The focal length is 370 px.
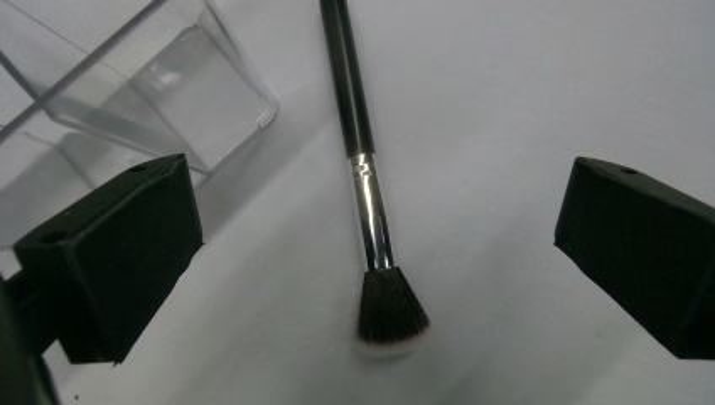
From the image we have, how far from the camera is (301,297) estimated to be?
0.501 ft

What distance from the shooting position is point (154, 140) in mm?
158

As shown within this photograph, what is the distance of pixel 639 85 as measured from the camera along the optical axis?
0.157m

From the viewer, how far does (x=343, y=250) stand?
15.4 centimetres

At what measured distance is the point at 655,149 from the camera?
15.5cm

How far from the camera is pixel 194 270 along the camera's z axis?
155mm

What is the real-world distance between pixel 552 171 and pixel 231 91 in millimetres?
143

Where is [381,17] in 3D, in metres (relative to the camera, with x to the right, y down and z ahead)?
(0.012, -0.083, 0.163)

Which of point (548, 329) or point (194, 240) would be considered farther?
point (548, 329)

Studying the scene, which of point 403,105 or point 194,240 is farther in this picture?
point 403,105

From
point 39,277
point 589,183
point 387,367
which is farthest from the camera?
point 387,367

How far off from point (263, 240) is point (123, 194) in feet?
0.299

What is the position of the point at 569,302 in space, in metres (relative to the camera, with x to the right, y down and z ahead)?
(0.088, 0.042, 0.150)

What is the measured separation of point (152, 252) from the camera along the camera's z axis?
71 mm

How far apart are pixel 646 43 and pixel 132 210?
0.205 m

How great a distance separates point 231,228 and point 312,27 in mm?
96

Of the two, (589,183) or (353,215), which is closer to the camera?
(589,183)

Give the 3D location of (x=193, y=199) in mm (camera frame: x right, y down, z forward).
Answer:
(-38, 0, 86)

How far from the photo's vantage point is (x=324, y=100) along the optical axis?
0.161 m

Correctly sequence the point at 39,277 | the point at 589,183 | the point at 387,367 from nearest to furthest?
the point at 39,277, the point at 589,183, the point at 387,367

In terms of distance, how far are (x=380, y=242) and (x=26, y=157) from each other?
0.518 feet

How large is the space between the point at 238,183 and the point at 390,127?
0.230 ft

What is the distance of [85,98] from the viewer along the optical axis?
160 millimetres
